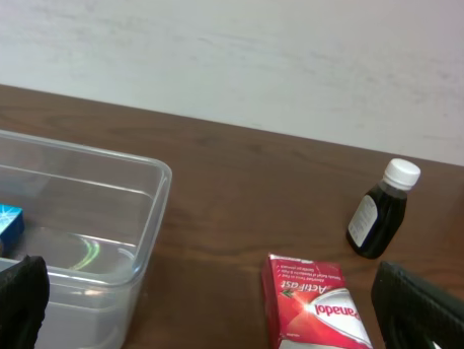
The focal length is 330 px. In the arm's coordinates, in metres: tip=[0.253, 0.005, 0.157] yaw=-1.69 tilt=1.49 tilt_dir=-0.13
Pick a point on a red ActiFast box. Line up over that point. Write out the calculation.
Red ActiFast box: pixel (312, 317)
Where the gripper would land: below the picture
Gap right in the picture ≈ 0.095 m
Gap up in the picture ≈ 0.095 m
Picture right, in the arm's axes = (cos(yaw), sin(yaw)) = (cos(-1.69), sin(-1.69)) = (-0.119, -0.993)
Picture up, in the arm's axes = (-sin(yaw), cos(yaw)) = (0.993, -0.119)
Move = gap right × picture right + gap up × picture up = 0.095 × (-0.119, -0.993) + 0.095 × (0.993, -0.119) = (0.083, -0.106) m
Target = tip + move = (0.253, 0.005) + (0.083, -0.106) = (0.336, -0.101) m
Distance to move = √(0.083² + (-0.106)²) = 0.135 m
Lined up to begin with (within 0.02 m)? 0.135 ≥ 0.02, so no
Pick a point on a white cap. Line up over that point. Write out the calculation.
White cap: pixel (402, 170)
Where the gripper would land: below the picture
Gap right in the picture ≈ 0.202 m
Gap up in the picture ≈ 0.218 m
Picture right, in the arm's axes = (cos(yaw), sin(yaw)) = (cos(-1.69), sin(-1.69)) = (-0.119, -0.993)
Picture up, in the arm's axes = (-sin(yaw), cos(yaw)) = (0.993, -0.119)
Move = gap right × picture right + gap up × picture up = 0.202 × (-0.119, -0.993) + 0.218 × (0.993, -0.119) = (0.192, -0.227) m
Target = tip + move = (0.253, 0.005) + (0.192, -0.227) = (0.445, -0.222) m
Distance to move = √(0.192² + (-0.227)²) = 0.297 m
Lined up to begin with (within 0.02 m)? 0.297 ≥ 0.02, so no
